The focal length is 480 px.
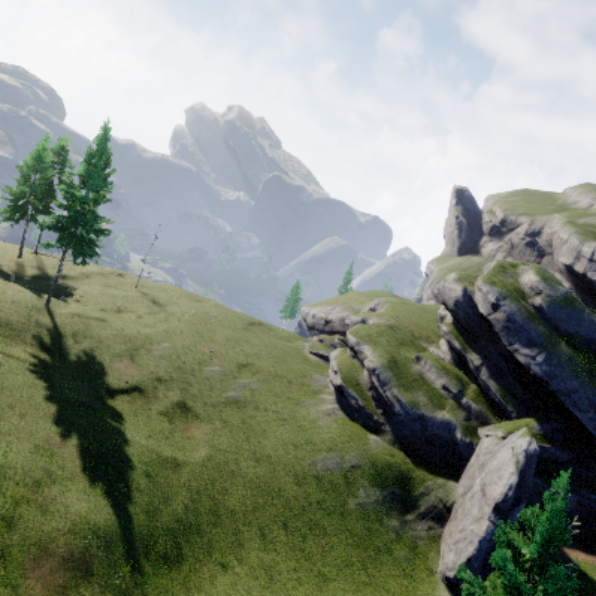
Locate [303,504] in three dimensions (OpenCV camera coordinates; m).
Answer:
(0.50, 12.16, 29.54)

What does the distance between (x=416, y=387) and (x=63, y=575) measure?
987 inches

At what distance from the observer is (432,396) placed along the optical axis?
36.1 metres

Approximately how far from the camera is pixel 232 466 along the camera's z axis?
30.8 meters

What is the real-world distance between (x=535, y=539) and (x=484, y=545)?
45.0 ft

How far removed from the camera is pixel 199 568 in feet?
79.8

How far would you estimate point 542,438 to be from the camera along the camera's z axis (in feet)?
103

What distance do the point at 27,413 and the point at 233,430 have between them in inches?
496

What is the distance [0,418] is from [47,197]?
32.8m

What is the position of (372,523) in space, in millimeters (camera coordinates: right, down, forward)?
(4604, 13369, 29510)

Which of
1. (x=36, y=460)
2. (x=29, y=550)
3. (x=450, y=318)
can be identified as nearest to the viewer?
(x=29, y=550)

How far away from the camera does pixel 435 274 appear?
68.6 meters

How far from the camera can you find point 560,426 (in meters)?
32.1

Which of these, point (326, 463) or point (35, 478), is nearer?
point (35, 478)

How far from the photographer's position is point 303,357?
159 feet

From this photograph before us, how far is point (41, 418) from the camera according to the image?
27.0 metres

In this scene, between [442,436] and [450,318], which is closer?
[442,436]

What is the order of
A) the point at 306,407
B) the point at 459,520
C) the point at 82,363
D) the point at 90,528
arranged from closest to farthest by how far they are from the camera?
the point at 90,528
the point at 459,520
the point at 82,363
the point at 306,407

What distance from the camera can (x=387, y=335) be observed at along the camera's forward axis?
42.4m

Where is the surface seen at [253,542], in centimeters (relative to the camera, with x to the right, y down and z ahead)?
(-224, 1289, 2667)

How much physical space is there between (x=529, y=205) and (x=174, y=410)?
195 ft

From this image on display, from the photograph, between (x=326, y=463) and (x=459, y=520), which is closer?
(x=459, y=520)

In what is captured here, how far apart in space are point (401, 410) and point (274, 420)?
932cm
